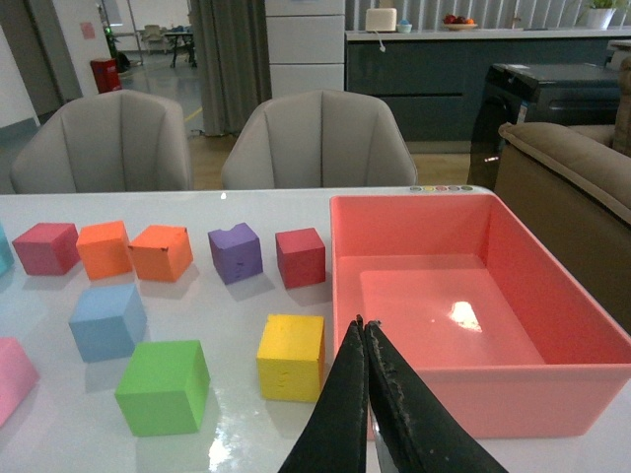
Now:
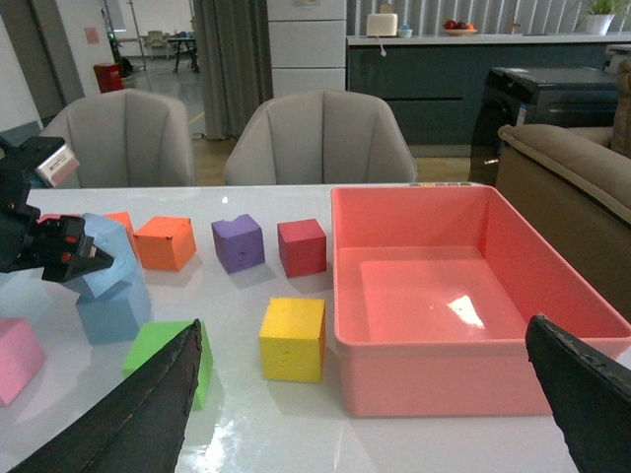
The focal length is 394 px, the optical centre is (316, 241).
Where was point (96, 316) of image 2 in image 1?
[89, 334]
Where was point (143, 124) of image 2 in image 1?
[139, 126]
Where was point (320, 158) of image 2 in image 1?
[319, 159]
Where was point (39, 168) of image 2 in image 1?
moved
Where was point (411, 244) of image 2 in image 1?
[412, 253]
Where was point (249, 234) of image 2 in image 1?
[247, 244]
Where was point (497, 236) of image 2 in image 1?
[499, 245]
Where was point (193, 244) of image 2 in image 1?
[190, 254]
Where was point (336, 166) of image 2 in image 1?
[335, 167]
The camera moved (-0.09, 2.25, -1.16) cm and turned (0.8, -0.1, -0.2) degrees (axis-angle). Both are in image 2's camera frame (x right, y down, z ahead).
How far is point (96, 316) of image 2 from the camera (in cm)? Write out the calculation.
Match in image 1: (89, 334)
Lens distortion: small
Without the rotation = (89, 334) rotated by (-0.8, 0.1, 0.2) degrees = (89, 339)
Parallax in y = 339 - 316 = 23 px
Pixels from centre = 339 - 241 = 98 px
Depth = (focal length * move down - pixels from centre * move ahead) / parallax = (394 * 2.25 - 98 * (-1.16)) / 23 = (886.5 - (-113.68)) / 23 = 1000.18 / 23 = 43.5 cm
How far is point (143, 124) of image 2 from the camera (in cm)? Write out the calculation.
Match in image 1: (139, 126)
Lens distortion: small
Without the rotation = (139, 126) rotated by (-0.8, 0.1, 0.2) degrees = (141, 131)
Parallax in y = 131 - 124 = 7 px, too small to triangulate
Estimated depth ≈ 106.9 cm
